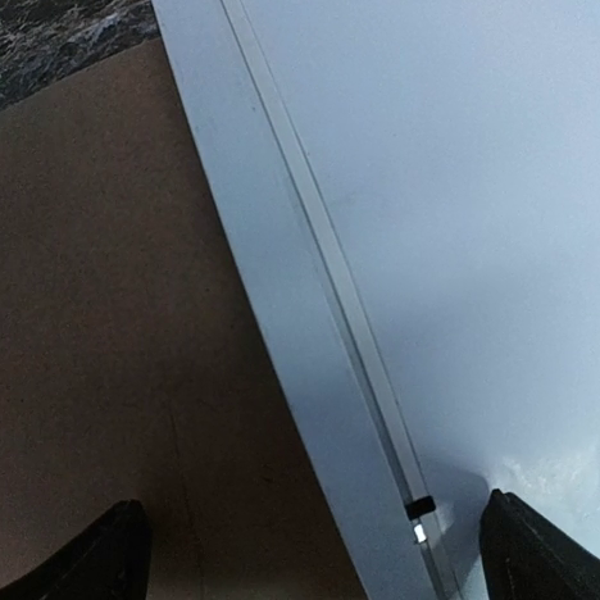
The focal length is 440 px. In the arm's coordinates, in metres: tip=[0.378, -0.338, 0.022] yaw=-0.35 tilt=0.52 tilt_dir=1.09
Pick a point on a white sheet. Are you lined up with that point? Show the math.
White sheet: at (522, 214)
Going straight down, the gripper lands at: (315, 516)
Error right in the picture ~ 0.056 m
Error up in the picture ~ 0.075 m
Picture right, in the arm's axes = (cos(yaw), sin(yaw)) = (cos(-0.35), sin(-0.35)) = (0.939, -0.343)
Picture up, in the arm's axes = (-sin(yaw), cos(yaw)) = (0.343, 0.939)
Move = error right * picture right + error up * picture up = 0.056 * (0.939, -0.343) + 0.075 * (0.343, 0.939) = (0.078, 0.051) m
Goal = tip + move = (0.378, -0.338) + (0.078, 0.051) = (0.456, -0.287) m
Distance to move = sqrt(0.078**2 + 0.051**2) = 0.093 m
Lined up (within 0.02 m)? 0.093 >= 0.02, so no
